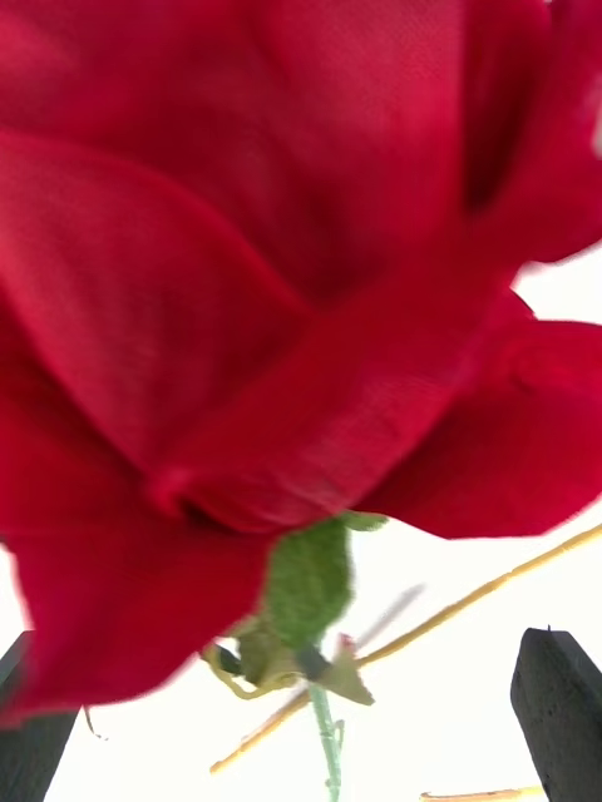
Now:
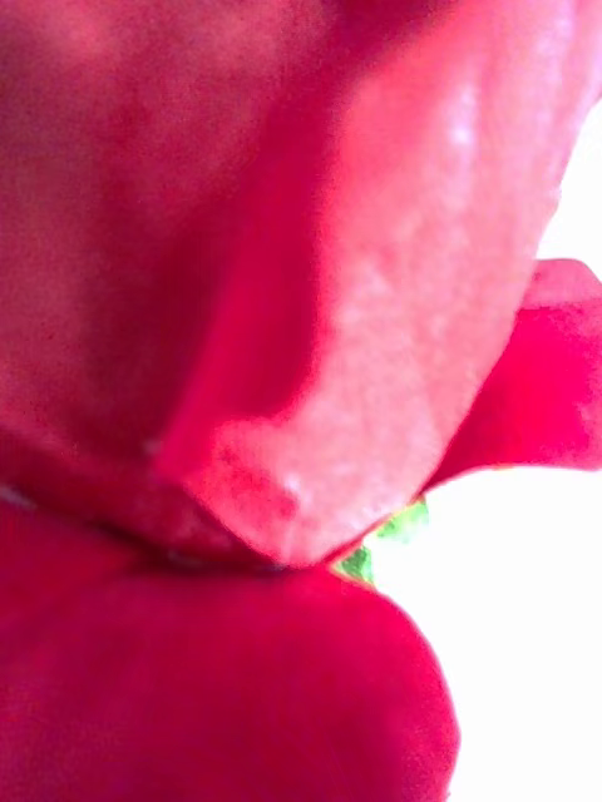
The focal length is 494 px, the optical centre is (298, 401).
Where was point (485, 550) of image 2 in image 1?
[584, 570]
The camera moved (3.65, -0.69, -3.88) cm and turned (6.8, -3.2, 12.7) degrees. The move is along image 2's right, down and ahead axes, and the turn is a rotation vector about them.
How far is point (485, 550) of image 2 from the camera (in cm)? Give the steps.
Same point in image 1: (584, 570)
Lens distortion: small
Without the rotation = (584, 570) rotated by (-6.8, 3.2, -12.7) degrees = (675, 569)
Disparity in x = 675 - 485 = 190 px
Pixels from centre = 675 - 298 = 377 px
Depth = (focal length * move right - pixels from centre * move ahead) / disparity = (494 * 3.65 - 377 * (-3.88)) / 190 = (1803.1 - (-1462.76)) / 190 = 3265.86 / 190 = 17.2 cm
